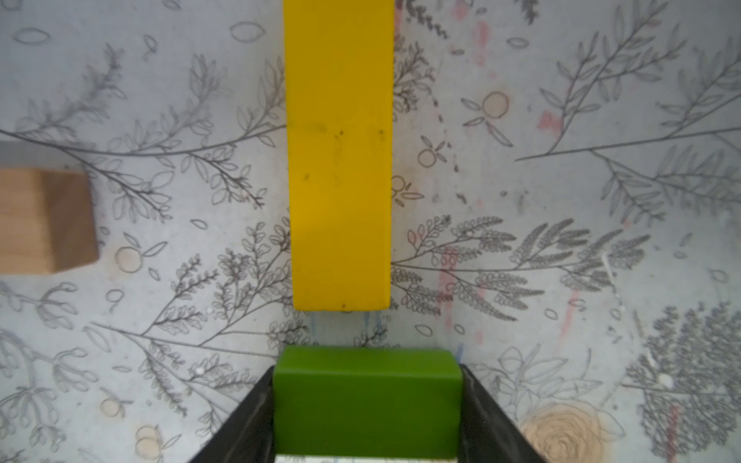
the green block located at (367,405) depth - 8 centimeters.
